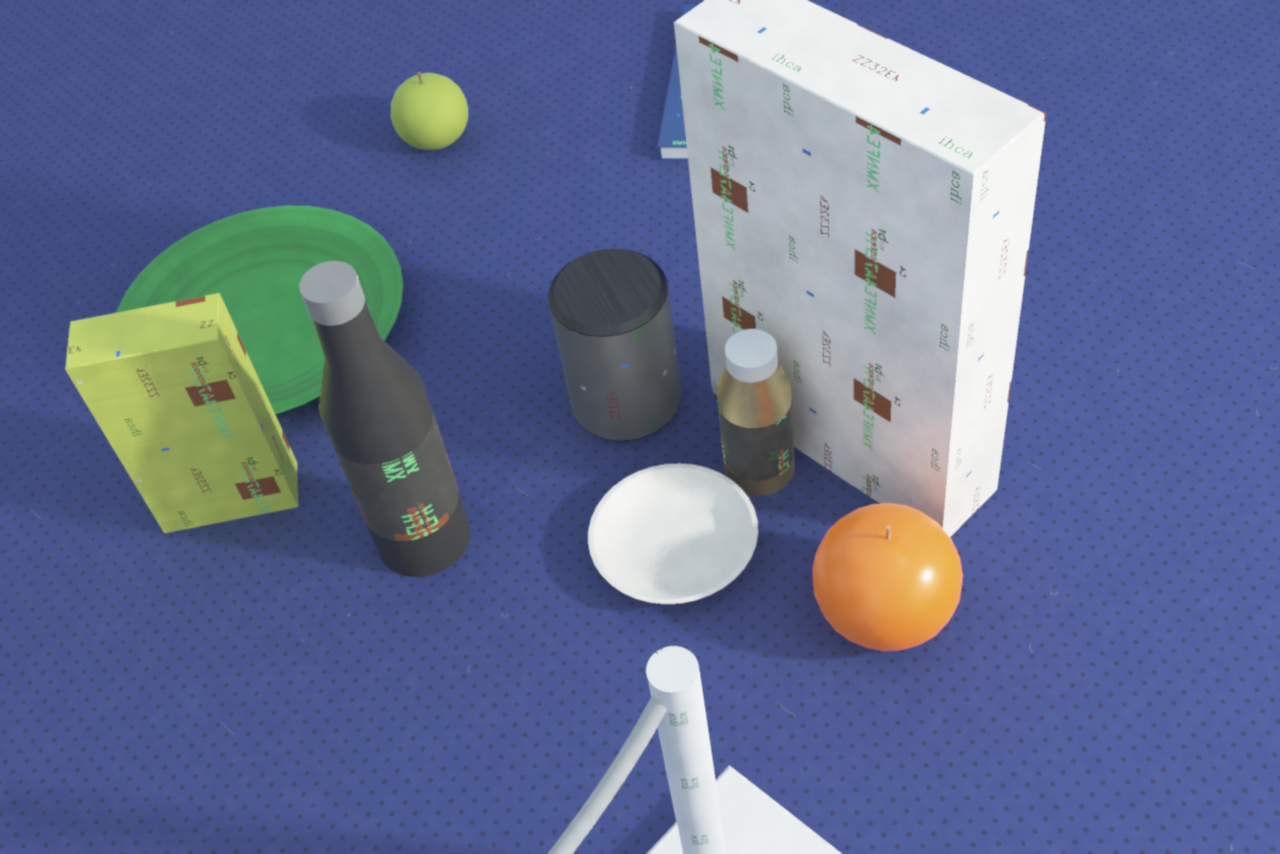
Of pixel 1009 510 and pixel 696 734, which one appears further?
pixel 1009 510

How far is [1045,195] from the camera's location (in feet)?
3.59

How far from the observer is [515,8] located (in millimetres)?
1305

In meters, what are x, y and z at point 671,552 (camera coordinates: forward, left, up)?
(0.928, -0.019, -0.077)

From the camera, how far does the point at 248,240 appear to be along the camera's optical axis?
1133 mm

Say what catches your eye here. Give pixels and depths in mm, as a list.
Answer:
- bottle [384,431]: 833 mm

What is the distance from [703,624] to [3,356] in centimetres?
56.6

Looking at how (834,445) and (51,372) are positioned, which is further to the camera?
(51,372)

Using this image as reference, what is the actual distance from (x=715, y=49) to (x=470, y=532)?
35.1 cm

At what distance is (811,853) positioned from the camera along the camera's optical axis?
787 millimetres

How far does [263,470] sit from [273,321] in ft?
0.57

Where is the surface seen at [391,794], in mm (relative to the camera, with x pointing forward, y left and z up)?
(849, 139, -206)

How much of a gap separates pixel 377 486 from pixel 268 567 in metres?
0.13

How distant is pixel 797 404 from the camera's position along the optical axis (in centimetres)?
93.6

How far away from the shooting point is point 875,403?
0.87 m

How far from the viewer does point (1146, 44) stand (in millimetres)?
1188

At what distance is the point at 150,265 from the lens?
1114 millimetres

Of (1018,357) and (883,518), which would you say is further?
(1018,357)
